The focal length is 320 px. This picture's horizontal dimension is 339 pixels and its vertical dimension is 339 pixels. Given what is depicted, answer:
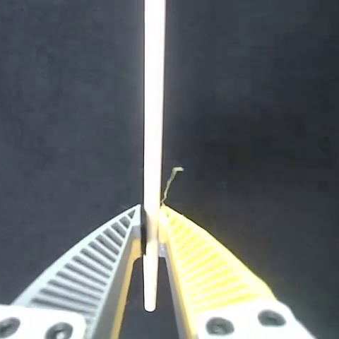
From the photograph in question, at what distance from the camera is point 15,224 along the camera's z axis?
171mm

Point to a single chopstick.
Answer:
[154, 105]

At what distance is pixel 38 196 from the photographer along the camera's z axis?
163 mm

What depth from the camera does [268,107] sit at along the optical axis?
143 millimetres

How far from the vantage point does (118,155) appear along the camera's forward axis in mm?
153

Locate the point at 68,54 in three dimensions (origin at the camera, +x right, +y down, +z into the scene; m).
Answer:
(-0.042, -0.048, 0.133)

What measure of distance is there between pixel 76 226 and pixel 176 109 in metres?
0.08

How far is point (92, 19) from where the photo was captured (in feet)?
0.41

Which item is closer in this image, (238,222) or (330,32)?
(330,32)

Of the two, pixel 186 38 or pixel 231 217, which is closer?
pixel 186 38

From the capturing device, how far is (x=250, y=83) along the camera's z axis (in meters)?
0.14

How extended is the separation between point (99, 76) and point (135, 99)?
1.8cm

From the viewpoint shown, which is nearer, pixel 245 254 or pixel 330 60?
pixel 330 60

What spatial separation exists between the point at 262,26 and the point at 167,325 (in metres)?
0.18

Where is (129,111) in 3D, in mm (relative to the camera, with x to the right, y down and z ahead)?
(-18, -26, 144)

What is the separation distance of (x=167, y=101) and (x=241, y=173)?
0.168 feet

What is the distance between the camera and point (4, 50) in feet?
0.43

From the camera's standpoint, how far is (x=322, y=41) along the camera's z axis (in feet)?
0.43
